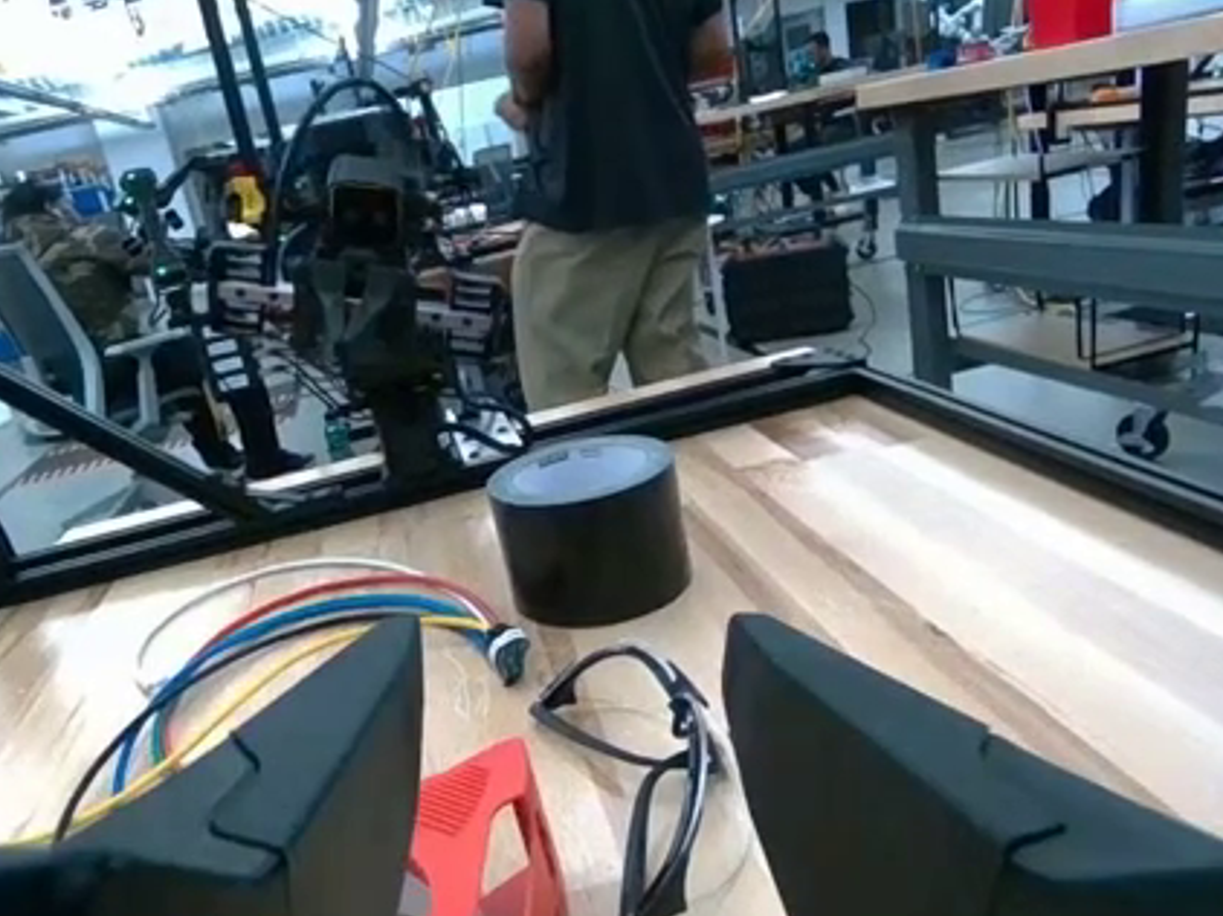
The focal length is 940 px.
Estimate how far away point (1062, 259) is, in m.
1.58
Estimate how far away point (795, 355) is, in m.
0.85
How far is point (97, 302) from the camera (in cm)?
335.0
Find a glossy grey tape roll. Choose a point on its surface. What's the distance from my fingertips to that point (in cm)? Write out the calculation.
Where the fingertips would meet: pixel (578, 658), depth ≈ 10.9 cm
Glossy grey tape roll: pixel (583, 497), depth ≈ 48.2 cm
Ahead = object depth − fingertip depth = 48.2 − 10.9 = 37.3 cm
Right of the fingertips ≈ 3.9 cm
Down from the fingertips ≈ -1.9 cm
Straight-line distance = √(ahead² + right² + down²) = √(37.3² + 3.9² + (-1.9)²) = 37.6 cm
